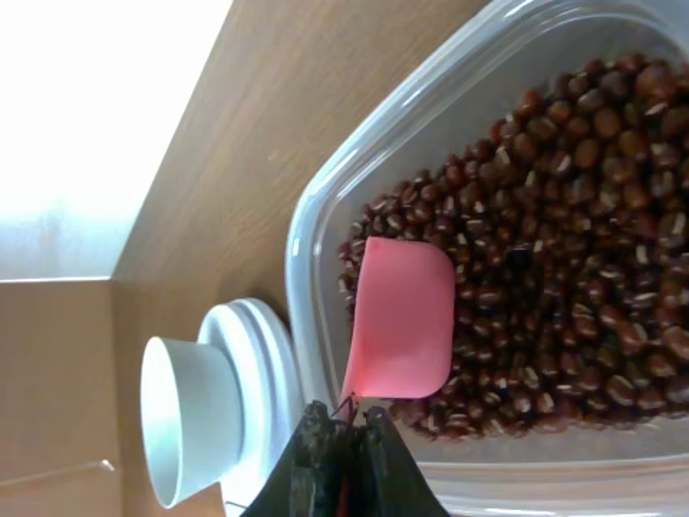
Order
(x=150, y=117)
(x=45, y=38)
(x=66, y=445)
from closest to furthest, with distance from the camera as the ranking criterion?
(x=45, y=38)
(x=150, y=117)
(x=66, y=445)

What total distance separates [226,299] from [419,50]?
0.32m

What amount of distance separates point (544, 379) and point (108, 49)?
540 millimetres

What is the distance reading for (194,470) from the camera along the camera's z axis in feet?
0.99

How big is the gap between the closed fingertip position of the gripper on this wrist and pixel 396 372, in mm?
18

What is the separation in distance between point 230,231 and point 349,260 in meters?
0.29

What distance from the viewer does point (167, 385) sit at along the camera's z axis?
39.2 cm

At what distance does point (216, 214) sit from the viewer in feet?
1.65

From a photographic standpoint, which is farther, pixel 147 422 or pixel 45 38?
pixel 45 38

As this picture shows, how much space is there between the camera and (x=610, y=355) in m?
0.12

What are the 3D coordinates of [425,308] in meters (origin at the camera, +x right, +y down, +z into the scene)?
(0.020, 0.012, 0.113)

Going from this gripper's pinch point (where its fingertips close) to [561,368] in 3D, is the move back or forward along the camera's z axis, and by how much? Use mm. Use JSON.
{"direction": "forward", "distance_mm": 34}

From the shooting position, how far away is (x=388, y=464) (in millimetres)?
67

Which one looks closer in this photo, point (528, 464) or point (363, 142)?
point (528, 464)

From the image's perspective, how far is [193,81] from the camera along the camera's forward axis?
56.6 centimetres

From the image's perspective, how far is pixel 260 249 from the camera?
0.40 metres

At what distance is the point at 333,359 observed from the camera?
18.6 cm

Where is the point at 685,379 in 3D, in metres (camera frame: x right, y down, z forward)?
(0.079, 0.028, 0.105)

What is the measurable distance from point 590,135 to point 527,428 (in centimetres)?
8.4

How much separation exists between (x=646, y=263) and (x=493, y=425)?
6.7cm

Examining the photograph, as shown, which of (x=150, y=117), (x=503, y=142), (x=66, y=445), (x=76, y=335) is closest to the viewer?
(x=503, y=142)

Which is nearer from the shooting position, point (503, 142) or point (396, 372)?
point (396, 372)

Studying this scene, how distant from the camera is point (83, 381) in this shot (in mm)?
1015

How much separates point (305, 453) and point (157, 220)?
2.366 feet

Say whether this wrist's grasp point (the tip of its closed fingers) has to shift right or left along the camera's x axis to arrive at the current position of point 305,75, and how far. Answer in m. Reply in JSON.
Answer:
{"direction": "left", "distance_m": 0.031}

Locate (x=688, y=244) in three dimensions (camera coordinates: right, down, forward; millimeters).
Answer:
(77, -3, 102)

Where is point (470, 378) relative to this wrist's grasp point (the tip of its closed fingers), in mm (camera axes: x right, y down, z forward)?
(39, 4, 56)
